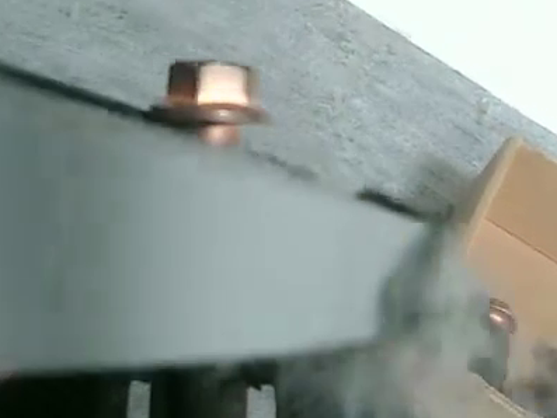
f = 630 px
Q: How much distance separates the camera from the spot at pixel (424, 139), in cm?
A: 38.3
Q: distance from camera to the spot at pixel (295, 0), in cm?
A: 45.0
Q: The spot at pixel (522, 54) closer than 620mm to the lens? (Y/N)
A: Y
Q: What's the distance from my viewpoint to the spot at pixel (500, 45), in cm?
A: 44.2
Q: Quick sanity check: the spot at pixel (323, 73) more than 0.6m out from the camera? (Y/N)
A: N
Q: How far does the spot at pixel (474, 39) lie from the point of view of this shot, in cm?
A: 44.9
